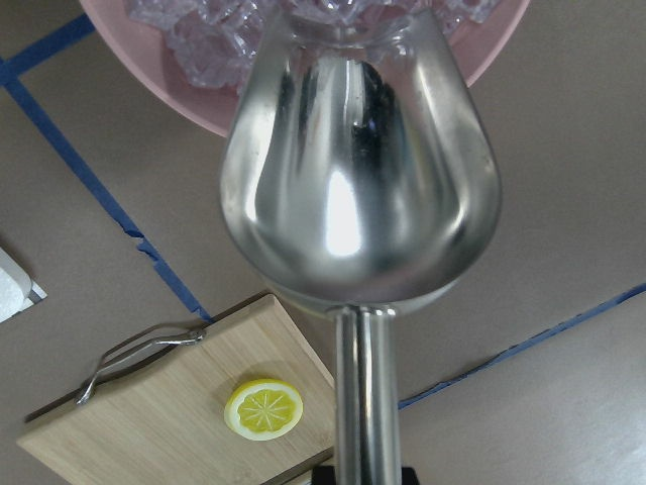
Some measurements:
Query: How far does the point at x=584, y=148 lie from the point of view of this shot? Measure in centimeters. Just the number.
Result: 35.5
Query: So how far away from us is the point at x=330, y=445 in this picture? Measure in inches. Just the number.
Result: 17.4
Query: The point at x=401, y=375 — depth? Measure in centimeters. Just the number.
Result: 43.6
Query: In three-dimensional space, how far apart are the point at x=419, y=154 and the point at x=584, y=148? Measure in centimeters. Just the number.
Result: 29.6
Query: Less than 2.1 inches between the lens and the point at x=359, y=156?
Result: No
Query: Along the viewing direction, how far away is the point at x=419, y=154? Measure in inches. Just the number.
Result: 4.8
